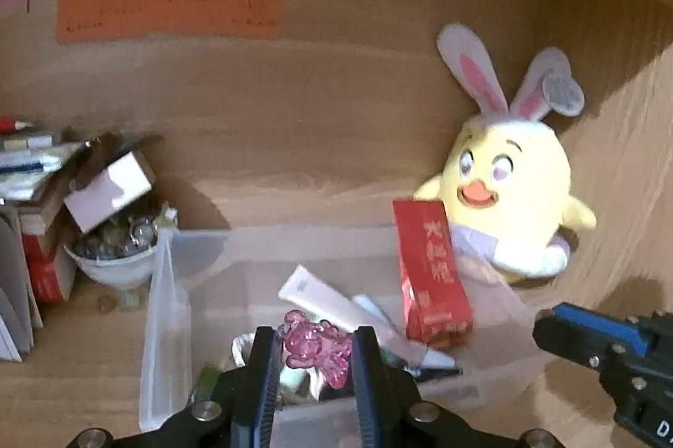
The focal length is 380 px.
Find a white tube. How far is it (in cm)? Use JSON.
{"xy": [304, 291], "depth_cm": 29.1}
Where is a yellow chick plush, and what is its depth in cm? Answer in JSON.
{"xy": [502, 186], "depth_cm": 33.1}
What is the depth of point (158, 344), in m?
0.191
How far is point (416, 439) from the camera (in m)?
0.072
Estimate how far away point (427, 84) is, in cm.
38.5
